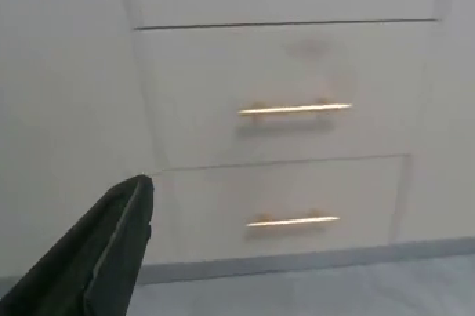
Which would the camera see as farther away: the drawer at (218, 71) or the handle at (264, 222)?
The handle.
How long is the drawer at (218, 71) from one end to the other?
41.0 centimeters.
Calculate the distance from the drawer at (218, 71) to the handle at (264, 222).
29.6 centimeters.
